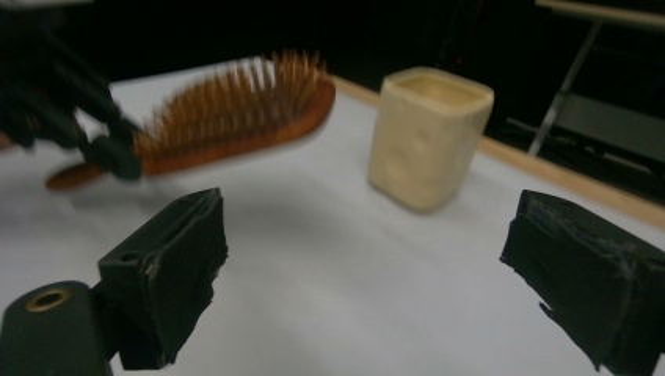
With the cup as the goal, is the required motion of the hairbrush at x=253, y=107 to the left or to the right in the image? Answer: right
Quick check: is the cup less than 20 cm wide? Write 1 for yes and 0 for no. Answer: 1
